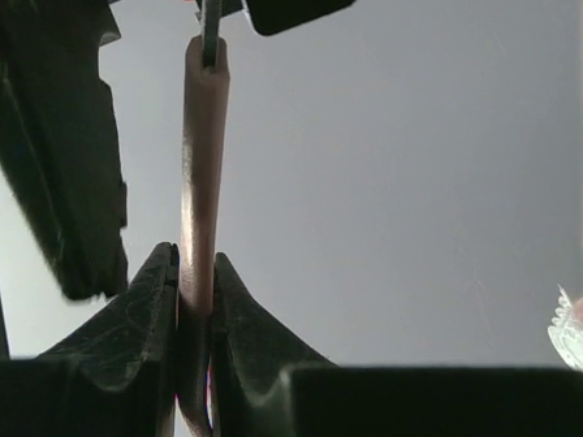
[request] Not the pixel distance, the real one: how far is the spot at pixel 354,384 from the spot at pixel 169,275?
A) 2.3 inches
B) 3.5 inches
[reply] B) 3.5 inches
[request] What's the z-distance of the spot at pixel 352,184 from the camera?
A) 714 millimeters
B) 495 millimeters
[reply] A) 714 millimeters
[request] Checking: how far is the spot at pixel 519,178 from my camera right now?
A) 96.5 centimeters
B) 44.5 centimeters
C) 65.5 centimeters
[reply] C) 65.5 centimeters
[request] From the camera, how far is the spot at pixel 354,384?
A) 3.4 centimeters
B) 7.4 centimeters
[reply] A) 3.4 centimeters
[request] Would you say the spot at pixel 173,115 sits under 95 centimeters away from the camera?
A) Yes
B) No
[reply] A) Yes
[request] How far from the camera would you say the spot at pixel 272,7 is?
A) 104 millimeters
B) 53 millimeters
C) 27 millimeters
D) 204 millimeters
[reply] D) 204 millimeters
